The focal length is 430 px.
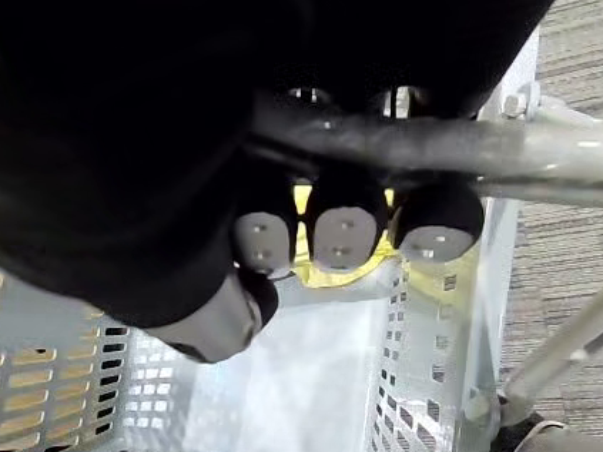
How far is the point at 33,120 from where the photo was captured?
0.145 ft

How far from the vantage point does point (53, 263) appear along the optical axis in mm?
59

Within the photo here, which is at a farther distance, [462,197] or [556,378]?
[556,378]

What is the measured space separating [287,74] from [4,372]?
0.851ft

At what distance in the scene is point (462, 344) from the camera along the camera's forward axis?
6.25 inches

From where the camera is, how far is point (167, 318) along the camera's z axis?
7.6 cm

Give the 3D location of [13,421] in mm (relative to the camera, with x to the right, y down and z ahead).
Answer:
(-176, 118, 236)

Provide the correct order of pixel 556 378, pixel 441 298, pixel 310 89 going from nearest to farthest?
pixel 310 89
pixel 556 378
pixel 441 298

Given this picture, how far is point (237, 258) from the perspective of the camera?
0.290ft

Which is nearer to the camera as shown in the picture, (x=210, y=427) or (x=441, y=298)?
(x=441, y=298)

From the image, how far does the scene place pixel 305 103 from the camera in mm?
75

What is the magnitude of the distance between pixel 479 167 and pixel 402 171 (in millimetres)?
12

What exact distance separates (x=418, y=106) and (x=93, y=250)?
0.184 feet

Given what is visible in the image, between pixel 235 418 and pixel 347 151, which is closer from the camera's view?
pixel 347 151

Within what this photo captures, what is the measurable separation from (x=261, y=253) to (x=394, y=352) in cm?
24.2

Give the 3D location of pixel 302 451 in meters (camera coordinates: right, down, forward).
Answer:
(0.002, 0.182, 0.329)

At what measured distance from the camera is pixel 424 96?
0.243ft

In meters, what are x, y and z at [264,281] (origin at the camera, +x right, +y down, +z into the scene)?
(-0.009, 0.013, 0.102)

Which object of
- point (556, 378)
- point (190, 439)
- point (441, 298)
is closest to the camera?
point (556, 378)

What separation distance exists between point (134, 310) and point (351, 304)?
0.295 metres

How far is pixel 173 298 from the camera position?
0.072 m

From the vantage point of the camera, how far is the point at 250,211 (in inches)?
3.11

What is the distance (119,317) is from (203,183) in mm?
32
